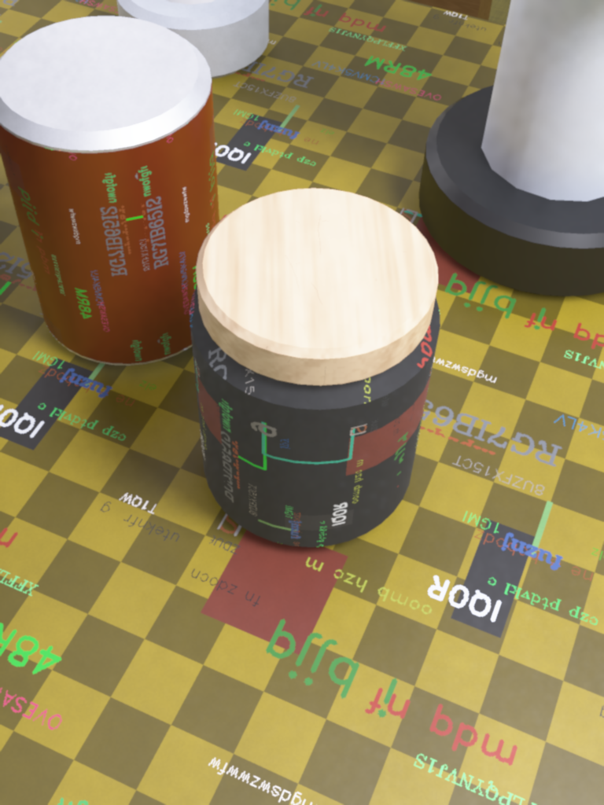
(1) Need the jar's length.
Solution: ~4.6 in
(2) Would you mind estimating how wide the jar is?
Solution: ~2.8 in
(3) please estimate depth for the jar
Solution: ~10.4 in
